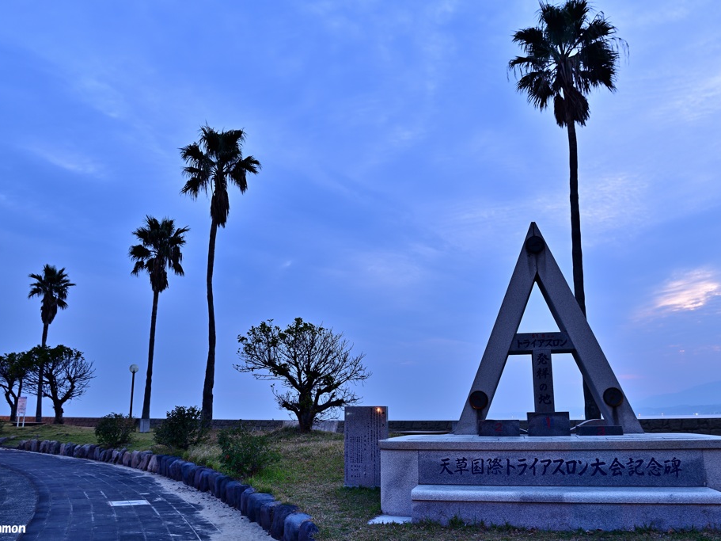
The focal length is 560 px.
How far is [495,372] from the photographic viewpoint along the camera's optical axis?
11167 millimetres

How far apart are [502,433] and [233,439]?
7436 millimetres

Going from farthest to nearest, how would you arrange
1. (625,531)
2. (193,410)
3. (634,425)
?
(193,410), (634,425), (625,531)

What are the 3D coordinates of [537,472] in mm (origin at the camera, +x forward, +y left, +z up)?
(8612, -2733, -3112)

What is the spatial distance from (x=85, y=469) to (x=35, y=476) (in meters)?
2.24

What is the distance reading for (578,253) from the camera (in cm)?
1778

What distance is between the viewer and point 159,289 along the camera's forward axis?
35392 mm

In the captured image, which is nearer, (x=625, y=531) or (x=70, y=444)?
(x=625, y=531)

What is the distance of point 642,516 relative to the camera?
7.73 meters

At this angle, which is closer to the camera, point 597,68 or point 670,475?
point 670,475

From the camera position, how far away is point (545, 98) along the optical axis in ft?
68.8

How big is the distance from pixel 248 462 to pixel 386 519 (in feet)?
18.8

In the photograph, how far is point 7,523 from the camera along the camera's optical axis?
32.5 feet

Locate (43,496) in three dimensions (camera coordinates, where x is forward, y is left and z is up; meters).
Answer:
(13.08, 7.34, -5.22)

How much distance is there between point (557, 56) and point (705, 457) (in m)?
15.9

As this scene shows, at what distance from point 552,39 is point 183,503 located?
18.9 m

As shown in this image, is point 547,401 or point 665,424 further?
point 665,424

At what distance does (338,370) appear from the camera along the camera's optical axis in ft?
74.8

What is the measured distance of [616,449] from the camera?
8463 millimetres

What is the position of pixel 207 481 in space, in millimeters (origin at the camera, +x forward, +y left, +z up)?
(13856, 3756, -5182)

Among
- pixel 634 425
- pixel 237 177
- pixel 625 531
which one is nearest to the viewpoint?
pixel 625 531

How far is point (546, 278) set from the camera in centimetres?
1182

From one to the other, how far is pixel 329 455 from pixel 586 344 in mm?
8558
